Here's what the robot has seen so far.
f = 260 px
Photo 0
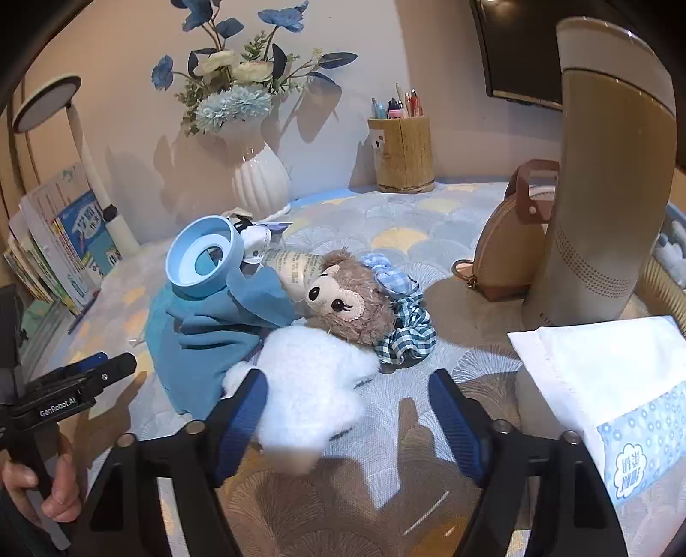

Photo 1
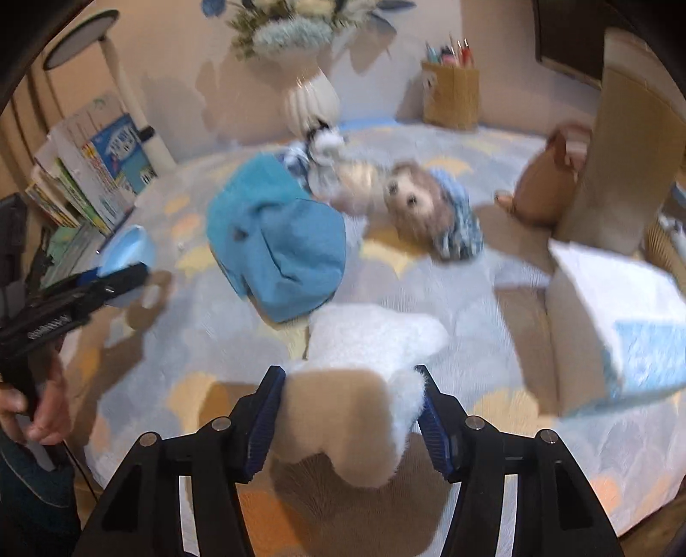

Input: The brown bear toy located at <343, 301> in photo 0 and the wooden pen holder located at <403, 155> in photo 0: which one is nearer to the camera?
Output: brown bear toy
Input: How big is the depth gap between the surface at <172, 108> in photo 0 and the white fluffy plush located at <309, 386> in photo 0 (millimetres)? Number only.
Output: 171
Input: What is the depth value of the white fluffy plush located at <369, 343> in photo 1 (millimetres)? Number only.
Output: 114
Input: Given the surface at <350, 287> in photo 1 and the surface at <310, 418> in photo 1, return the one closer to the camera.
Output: surface at <310, 418> in photo 1
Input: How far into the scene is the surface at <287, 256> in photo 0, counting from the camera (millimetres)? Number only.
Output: 196
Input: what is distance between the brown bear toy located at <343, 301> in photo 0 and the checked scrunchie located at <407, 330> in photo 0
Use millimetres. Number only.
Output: 38
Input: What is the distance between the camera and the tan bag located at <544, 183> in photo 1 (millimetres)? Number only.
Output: 147
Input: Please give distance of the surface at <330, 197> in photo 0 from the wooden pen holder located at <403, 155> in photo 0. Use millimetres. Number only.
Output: 145
